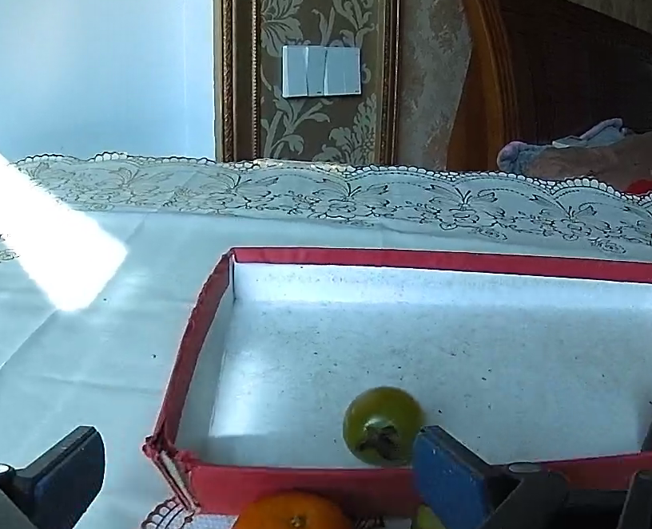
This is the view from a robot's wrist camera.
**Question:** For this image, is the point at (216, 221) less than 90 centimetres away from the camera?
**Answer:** Yes

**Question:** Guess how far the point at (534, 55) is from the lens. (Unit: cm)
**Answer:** About 134.8 centimetres from the camera.

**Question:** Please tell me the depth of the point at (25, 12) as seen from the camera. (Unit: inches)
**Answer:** 28.6 inches, roughly.

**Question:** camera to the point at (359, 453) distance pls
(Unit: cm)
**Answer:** The camera is 22.8 centimetres from the point at (359, 453).

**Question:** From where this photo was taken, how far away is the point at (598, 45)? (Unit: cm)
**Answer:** Maybe 162.9 centimetres.

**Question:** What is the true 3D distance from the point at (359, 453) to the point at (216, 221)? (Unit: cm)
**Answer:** About 32.4 centimetres, straight-line.

